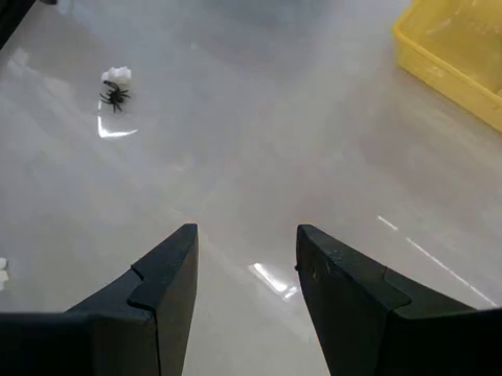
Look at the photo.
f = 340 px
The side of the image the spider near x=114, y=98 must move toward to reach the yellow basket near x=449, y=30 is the right.
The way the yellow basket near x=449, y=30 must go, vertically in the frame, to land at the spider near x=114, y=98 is down.
